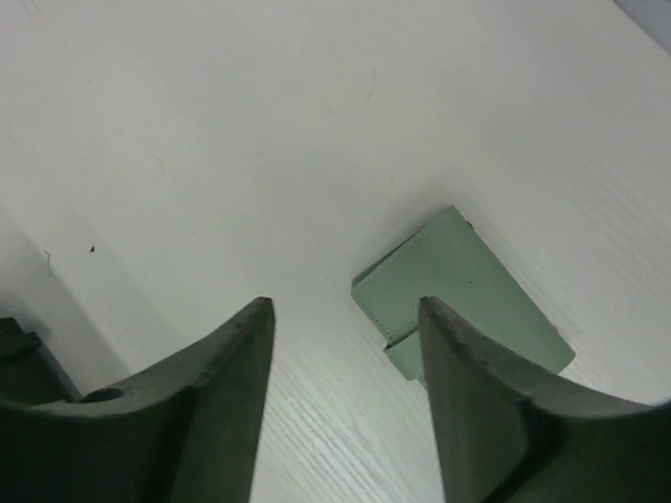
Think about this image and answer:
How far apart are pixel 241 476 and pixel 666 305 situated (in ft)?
0.818

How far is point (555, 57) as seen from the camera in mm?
266

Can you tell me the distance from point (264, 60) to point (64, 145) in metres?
0.149

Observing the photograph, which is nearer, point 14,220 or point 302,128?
point 302,128

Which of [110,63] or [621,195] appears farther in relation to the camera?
[110,63]

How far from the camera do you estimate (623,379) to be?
252mm

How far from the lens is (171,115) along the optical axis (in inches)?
12.18

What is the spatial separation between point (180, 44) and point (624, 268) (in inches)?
11.93

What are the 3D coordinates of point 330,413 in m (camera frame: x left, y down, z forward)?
(0.003, 0.097, 0.282)

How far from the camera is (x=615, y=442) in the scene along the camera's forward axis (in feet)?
0.140

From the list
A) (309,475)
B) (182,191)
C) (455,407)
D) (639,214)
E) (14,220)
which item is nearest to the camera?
(455,407)

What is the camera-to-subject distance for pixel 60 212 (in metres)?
0.322

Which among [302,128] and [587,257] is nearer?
[587,257]

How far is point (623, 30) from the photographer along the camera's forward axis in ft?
0.851

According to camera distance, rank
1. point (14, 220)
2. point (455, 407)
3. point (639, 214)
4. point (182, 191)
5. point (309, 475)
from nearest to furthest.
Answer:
1. point (455, 407)
2. point (639, 214)
3. point (309, 475)
4. point (182, 191)
5. point (14, 220)

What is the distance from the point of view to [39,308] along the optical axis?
32.2 centimetres

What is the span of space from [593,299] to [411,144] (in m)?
0.135

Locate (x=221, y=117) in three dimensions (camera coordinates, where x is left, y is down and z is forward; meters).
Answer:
(0.072, -0.085, 0.303)

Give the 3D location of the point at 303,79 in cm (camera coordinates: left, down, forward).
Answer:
(1.9, -10.7, 29.3)

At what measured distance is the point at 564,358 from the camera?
0.827 feet

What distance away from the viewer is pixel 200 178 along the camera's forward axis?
0.996 feet

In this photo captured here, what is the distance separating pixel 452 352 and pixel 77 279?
0.295m

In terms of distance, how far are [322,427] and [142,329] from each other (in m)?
0.131
